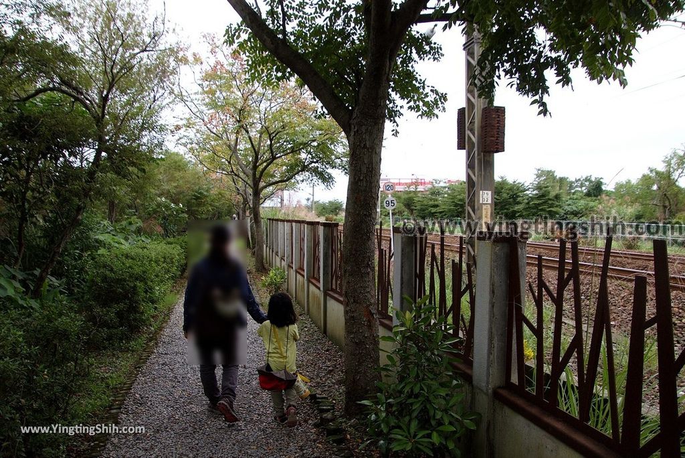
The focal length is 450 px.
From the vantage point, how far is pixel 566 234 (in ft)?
11.3

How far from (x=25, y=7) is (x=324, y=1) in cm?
359

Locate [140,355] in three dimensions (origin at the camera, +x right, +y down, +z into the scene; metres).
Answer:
(-2.88, 1.80, 6.36)

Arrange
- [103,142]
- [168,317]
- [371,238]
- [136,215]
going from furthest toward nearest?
1. [136,215]
2. [168,317]
3. [103,142]
4. [371,238]

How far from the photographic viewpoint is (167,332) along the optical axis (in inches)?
297

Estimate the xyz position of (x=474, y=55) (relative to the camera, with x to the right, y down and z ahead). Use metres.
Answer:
(2.19, -2.86, 7.38)

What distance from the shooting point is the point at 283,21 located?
4.89m

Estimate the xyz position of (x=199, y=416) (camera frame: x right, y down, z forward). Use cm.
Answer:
(-142, 186, 445)

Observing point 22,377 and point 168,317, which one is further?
point 168,317

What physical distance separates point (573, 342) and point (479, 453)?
114 centimetres

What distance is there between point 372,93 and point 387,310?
95.9 inches

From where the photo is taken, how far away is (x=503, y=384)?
2934 mm

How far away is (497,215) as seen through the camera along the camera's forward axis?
19281 mm

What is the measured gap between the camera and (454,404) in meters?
2.84

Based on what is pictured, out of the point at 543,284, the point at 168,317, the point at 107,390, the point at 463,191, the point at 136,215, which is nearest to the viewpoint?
the point at 543,284

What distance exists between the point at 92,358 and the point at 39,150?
2968 mm

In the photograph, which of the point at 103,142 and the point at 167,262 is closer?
the point at 103,142

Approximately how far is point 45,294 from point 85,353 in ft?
10.2

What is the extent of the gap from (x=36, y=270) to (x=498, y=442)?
7.28 meters

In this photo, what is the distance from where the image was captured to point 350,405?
4164mm

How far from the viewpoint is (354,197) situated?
4.05 m

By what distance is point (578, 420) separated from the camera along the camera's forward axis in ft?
7.59

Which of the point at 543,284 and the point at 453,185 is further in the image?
the point at 453,185
